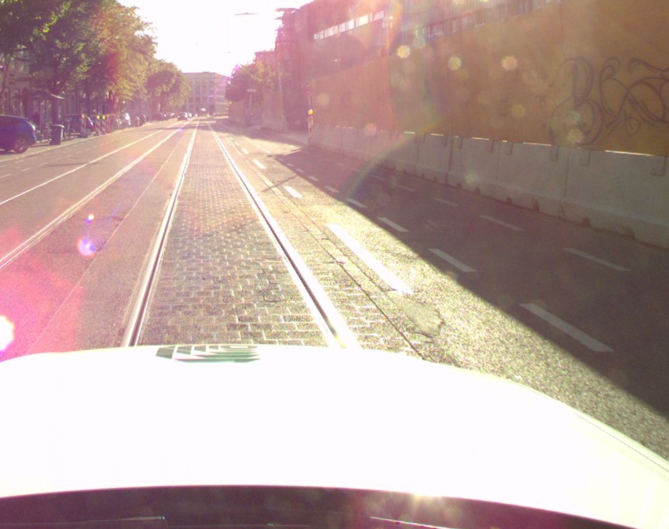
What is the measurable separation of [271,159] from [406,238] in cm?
1260

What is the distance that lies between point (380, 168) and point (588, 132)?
8601 millimetres

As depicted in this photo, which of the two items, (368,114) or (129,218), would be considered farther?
(368,114)

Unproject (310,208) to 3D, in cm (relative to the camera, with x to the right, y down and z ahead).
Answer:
(-42, -85, 994)

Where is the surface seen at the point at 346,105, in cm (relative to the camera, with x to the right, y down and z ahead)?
(38, -547, 2194)

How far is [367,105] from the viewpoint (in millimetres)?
19352

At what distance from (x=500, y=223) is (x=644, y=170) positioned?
1.75 metres

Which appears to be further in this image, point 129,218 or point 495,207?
point 495,207

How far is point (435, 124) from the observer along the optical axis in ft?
46.4

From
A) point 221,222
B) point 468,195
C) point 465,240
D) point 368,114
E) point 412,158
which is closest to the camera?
point 465,240

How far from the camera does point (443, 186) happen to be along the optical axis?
13.6 m

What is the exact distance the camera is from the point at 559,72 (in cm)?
939

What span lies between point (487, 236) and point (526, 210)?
2.68 m

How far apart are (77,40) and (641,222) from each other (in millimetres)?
35472

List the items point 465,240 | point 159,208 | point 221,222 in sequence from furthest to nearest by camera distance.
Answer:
1. point 159,208
2. point 221,222
3. point 465,240

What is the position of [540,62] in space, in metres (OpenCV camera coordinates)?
(3.02, -3.00, 9.75)

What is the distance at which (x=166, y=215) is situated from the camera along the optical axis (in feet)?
29.5

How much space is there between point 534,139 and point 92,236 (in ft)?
22.5

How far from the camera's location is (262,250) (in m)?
6.98

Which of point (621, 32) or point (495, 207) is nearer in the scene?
point (621, 32)

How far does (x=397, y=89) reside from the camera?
16.3 m

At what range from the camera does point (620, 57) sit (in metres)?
8.15

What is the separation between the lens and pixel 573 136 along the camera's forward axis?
30.8 feet
